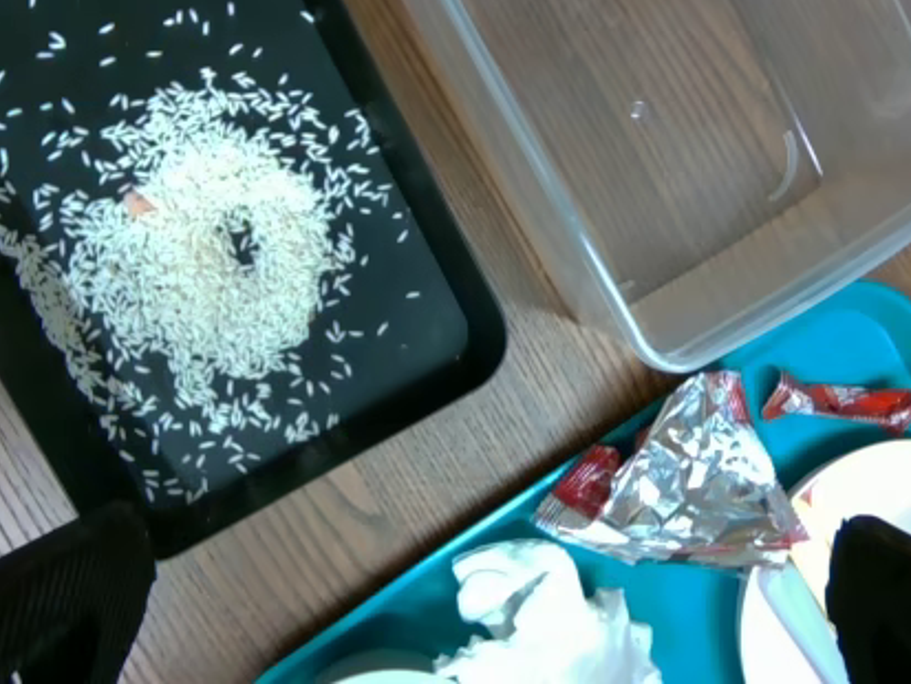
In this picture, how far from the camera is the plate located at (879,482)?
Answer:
around 37.0 cm
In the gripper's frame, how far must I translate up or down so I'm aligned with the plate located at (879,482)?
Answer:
18.0 cm down
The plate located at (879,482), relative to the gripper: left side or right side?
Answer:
right
